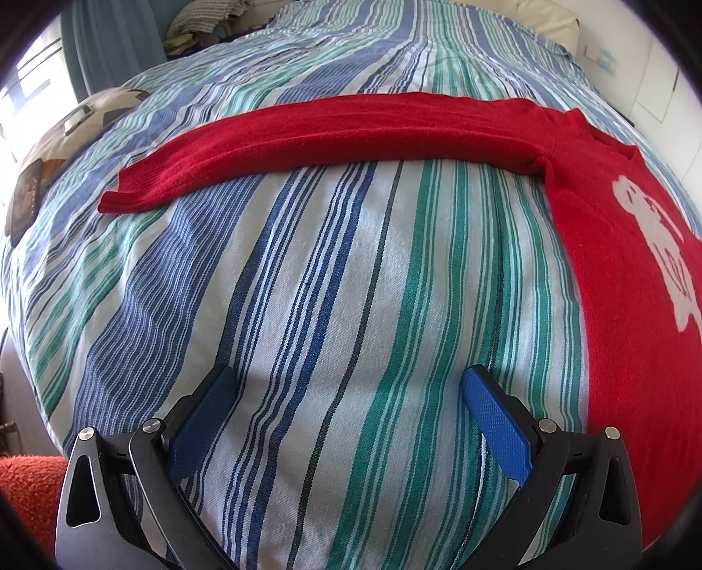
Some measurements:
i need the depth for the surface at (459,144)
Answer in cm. 14.3 centimetres
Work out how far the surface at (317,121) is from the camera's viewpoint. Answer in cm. 15.5 centimetres
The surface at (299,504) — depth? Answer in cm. 6.8 centimetres
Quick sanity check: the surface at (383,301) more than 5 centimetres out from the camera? Yes
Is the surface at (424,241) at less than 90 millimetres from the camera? No
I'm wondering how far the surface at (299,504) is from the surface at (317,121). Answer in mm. 203 millimetres
